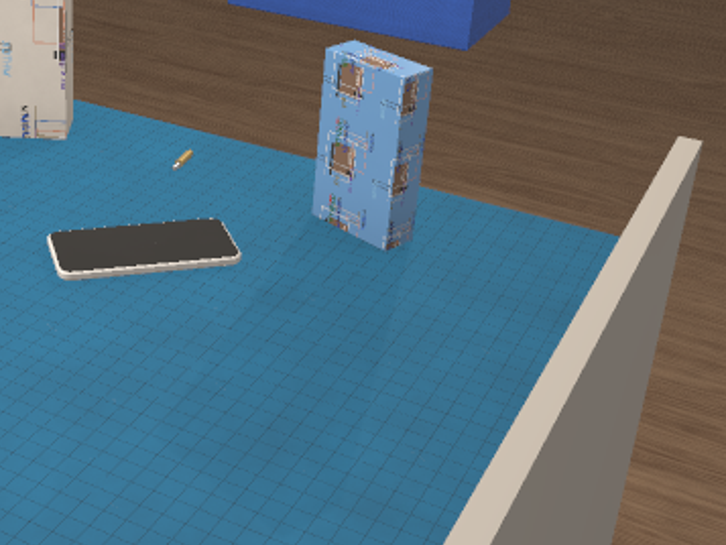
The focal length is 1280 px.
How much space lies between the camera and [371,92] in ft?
3.575

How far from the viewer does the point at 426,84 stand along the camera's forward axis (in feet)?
3.558

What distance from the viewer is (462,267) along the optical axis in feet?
3.701

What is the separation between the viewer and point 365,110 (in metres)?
1.101

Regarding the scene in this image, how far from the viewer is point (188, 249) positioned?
3.580 feet

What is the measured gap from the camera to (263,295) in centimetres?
105.2

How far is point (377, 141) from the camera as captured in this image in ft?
3.618

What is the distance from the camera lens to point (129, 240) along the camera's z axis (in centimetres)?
109.3

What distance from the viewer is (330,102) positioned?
1.126m
